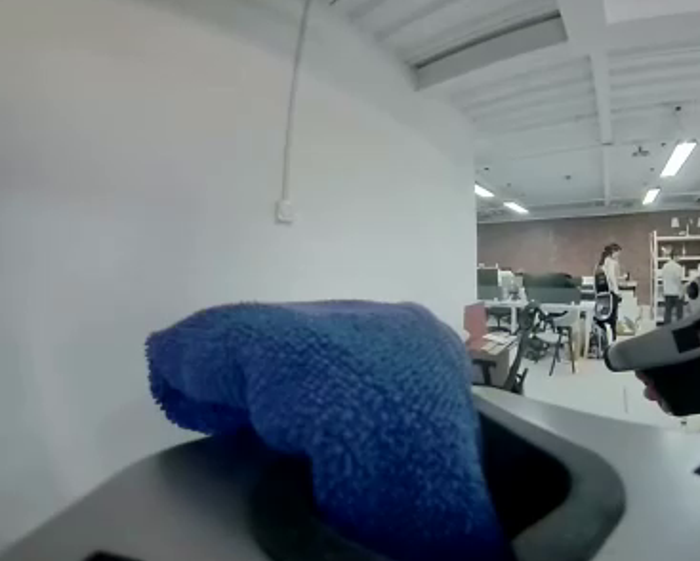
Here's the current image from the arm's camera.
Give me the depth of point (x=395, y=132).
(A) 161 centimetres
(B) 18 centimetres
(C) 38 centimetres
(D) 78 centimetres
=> (A) 161 centimetres
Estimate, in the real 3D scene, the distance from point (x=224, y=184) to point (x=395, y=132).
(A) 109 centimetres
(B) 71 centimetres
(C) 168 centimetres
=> (A) 109 centimetres
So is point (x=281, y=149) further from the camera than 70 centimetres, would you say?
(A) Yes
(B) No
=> (A) Yes
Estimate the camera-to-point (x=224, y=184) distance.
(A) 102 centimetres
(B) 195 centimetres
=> (A) 102 centimetres
